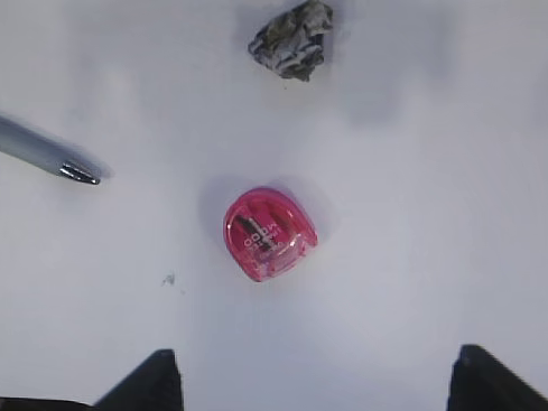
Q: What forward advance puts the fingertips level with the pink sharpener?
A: 13.1 centimeters from the fingertips.
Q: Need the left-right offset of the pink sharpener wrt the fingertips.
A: My estimate is 1.7 centimeters left.
